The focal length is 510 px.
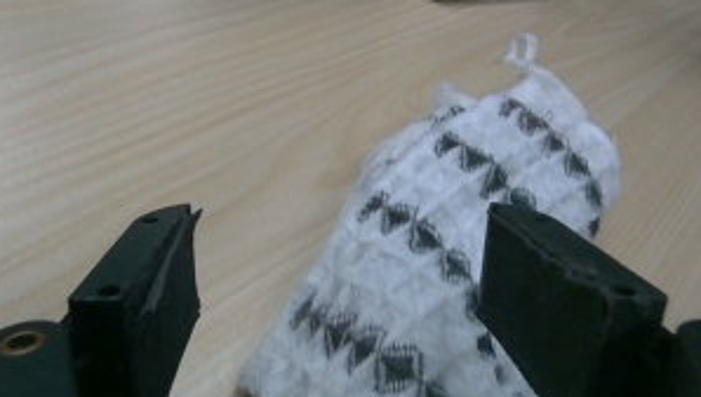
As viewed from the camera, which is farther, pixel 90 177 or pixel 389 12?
pixel 389 12

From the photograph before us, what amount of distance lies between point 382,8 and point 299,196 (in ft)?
0.593

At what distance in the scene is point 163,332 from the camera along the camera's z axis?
7.5cm

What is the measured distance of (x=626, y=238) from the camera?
0.216 meters

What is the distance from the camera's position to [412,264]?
0.126 metres

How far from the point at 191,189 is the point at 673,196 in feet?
0.704

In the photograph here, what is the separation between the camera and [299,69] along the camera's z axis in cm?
24.4

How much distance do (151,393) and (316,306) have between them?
0.191 ft

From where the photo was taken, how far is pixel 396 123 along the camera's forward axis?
0.232 m

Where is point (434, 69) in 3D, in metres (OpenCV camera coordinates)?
(0.043, -0.069, 0.276)

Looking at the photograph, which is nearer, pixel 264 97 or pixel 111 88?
pixel 111 88

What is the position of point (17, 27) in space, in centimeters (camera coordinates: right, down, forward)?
(-14.9, -7.7, 21.3)

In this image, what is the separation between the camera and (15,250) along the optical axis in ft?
0.451

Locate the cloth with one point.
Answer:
(436, 283)

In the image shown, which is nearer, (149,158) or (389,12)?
(149,158)

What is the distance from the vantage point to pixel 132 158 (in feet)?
0.574

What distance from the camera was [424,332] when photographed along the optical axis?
10.8 cm

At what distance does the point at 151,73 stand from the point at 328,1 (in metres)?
0.134
